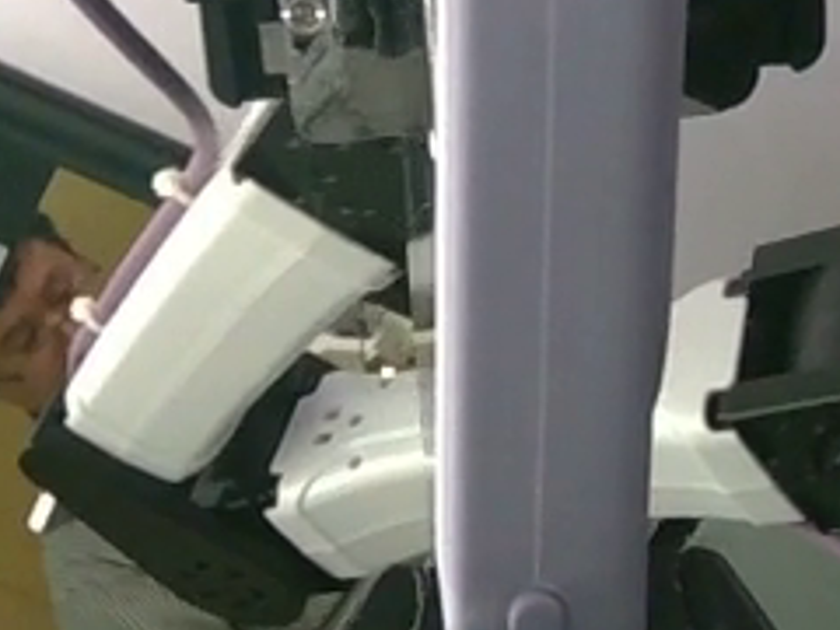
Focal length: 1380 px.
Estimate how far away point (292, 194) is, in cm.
36.1
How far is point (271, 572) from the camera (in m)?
0.503
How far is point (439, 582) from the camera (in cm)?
8.4
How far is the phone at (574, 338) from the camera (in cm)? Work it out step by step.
Physical size: about 1.2 cm
Edge pixels: (441, 340), (662, 338)
Size in pixels = sqrt((662 - 441)^2 + (340 - 338)^2) = 221 px
Distance from the camera = focal length * physical size / size in pixels = 1380 * 1.2 / 221 = 7.5 cm
